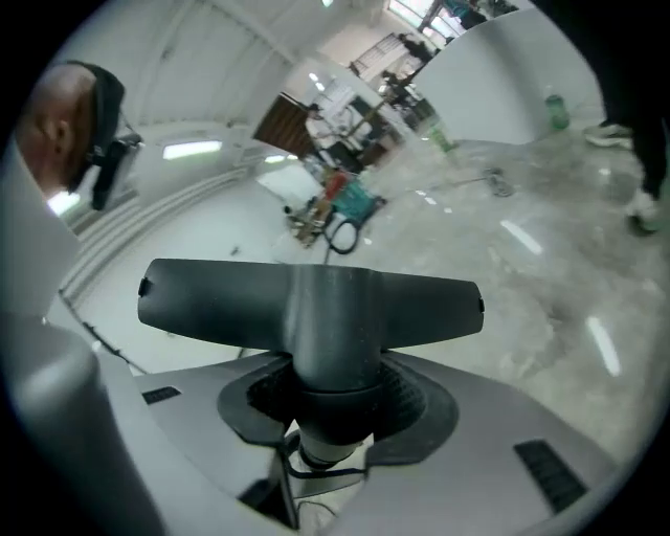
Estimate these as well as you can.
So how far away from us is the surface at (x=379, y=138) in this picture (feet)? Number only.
8.2

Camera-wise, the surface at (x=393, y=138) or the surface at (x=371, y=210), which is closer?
surface at (x=371, y=210)

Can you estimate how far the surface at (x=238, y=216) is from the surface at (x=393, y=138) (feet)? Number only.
11.9

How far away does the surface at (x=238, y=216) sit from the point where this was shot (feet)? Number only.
10.2

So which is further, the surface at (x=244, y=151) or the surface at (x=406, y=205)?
surface at (x=244, y=151)

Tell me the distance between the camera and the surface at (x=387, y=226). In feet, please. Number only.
3.1

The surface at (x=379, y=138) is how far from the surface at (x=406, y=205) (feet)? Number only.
8.9

